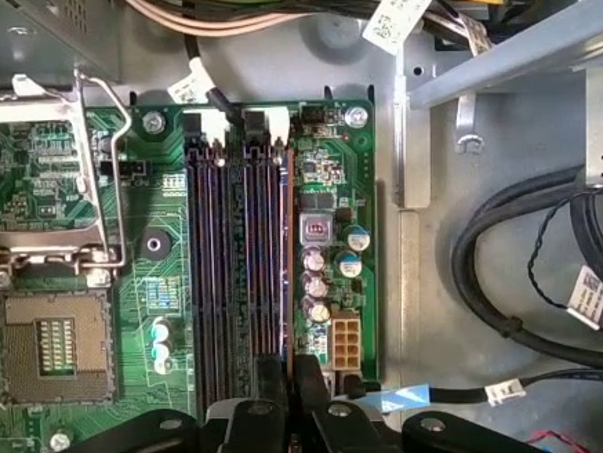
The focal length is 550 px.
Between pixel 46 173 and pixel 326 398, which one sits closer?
pixel 326 398

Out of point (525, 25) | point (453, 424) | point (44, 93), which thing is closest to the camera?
point (453, 424)

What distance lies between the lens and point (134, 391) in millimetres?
197

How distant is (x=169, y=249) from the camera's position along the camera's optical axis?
193 mm

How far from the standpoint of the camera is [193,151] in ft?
0.597

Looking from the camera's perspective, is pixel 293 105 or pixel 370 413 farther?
pixel 293 105

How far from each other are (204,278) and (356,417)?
3.52 inches

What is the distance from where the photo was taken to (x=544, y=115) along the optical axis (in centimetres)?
21.6

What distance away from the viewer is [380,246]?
21.0 centimetres

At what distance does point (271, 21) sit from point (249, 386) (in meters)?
0.131

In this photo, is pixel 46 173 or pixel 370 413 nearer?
pixel 370 413

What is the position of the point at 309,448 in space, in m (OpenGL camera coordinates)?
(0.002, -0.049, -0.121)

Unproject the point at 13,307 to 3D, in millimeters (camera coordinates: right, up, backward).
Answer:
(-104, -29, -187)

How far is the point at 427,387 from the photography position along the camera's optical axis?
0.195 meters

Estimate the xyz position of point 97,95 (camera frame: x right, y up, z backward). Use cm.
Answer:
(-7.2, 4.6, -18.5)

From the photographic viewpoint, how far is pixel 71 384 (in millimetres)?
192

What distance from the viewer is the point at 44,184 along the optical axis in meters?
0.187

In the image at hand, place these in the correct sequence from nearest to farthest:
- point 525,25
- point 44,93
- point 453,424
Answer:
point 453,424, point 44,93, point 525,25

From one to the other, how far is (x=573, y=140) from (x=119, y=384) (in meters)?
0.195

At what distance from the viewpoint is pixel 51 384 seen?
19.2cm

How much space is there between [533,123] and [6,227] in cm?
20.0

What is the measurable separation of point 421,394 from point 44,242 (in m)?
0.142

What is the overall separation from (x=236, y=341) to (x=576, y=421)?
141 mm
